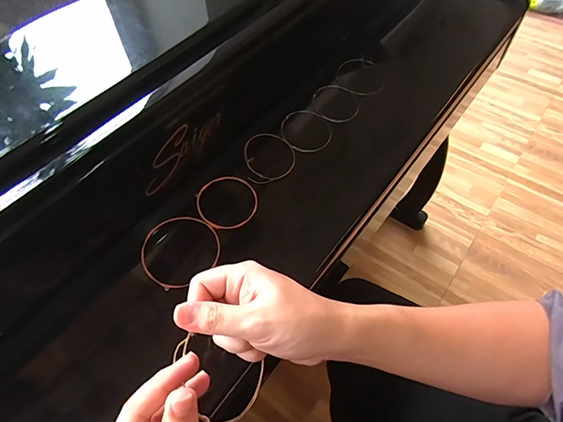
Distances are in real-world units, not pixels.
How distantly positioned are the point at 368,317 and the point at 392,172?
0.292m

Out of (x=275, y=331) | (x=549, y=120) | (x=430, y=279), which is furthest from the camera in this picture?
(x=549, y=120)

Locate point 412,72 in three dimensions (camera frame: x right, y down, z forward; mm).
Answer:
(357, -379, 1013)

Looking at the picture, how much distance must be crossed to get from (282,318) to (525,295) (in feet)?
4.020

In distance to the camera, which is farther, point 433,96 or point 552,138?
point 552,138

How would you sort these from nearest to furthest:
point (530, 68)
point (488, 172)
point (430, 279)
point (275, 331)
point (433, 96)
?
point (275, 331) → point (433, 96) → point (430, 279) → point (488, 172) → point (530, 68)

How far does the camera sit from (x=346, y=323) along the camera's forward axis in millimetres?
267

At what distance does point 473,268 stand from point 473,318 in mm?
1050

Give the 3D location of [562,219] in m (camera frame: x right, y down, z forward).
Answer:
(1.011, 0.031, 1.338)

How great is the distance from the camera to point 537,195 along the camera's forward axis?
1.412 m

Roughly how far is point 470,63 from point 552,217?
30.66 inches

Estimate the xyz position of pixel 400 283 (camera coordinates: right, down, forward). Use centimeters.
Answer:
(38.6, 23.4, 120.8)

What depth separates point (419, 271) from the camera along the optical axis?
1.228 metres

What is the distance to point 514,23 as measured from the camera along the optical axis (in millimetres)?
763

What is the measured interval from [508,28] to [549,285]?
33.37 inches

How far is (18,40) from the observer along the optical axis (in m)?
0.529

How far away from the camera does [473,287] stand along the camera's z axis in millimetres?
1190

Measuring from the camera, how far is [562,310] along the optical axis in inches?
12.03

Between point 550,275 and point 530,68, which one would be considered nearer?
point 550,275

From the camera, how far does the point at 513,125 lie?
5.282 feet

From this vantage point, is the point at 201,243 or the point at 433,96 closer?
the point at 201,243

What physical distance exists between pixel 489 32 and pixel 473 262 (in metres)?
0.743

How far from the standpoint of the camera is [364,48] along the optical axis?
0.703 meters
